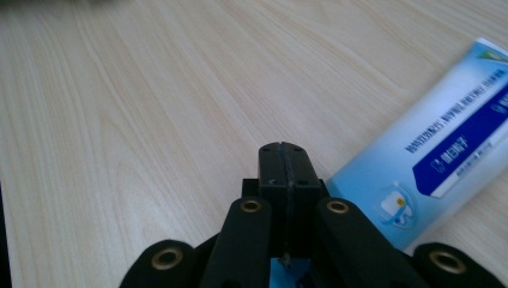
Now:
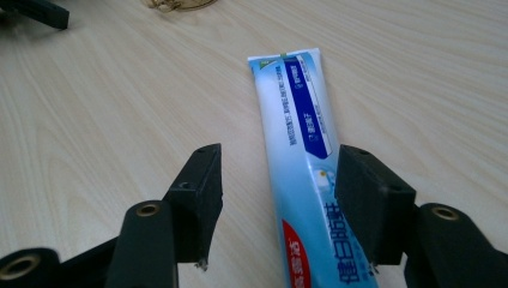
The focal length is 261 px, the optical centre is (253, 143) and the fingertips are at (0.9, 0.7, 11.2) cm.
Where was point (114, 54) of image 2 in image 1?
[189, 30]
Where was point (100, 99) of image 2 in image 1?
[174, 88]
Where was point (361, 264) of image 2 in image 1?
out of view
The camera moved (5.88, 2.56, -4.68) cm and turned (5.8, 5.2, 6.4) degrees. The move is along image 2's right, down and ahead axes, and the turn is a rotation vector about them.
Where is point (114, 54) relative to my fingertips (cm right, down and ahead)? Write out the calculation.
In image 1: (189, 30)
Lens distortion: small
Without the rotation = (189, 30) rotated by (-5.8, -5.2, -6.4) degrees = (155, 66)
Disparity in x = 155 - 114 = 41 px
Pixels from centre = 155 - 253 = -98 px
Depth = (focal length × move right - pixels from centre × move ahead) / disparity = (261 × 5.88 - (-98) × (-4.68)) / 41 = (1534.68 - 458.64) / 41 = 1076.04 / 41 = 26.2 cm
Right of the camera = (x - centre x) × depth / focal length = (114 - 253) × 26.2 / 261 = -14.0 cm
Down from the camera = (y - centre y) × depth / focal length = (54 - 143) × 26.2 / 261 = -8.9 cm
From the fingertips = (right, down, depth) - fingertips = (-14.0, -8.9, 26.2) - (0.9, 0.7, 11.2) = (-14.9, -9.6, 15.0) cm
Between the fingers? no
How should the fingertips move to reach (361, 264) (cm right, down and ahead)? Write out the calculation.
In image 1: out of view, so can't triangulate
Estimated depth ≈ 9.4 cm
Right of the camera = (x - centre x) × depth / focal length = (361 - 253) × 9.4 / 261 = 3.9 cm
Down from the camera = (y - centre y) × depth / focal length = (264 - 143) × 9.4 / 261 = 4.4 cm
From the fingertips = (right, down, depth) - fingertips = (3.9, 4.4, 9.4) - (0.9, 0.7, 11.2) = (3.0, 3.7, -1.8) cm
Between the fingers? no
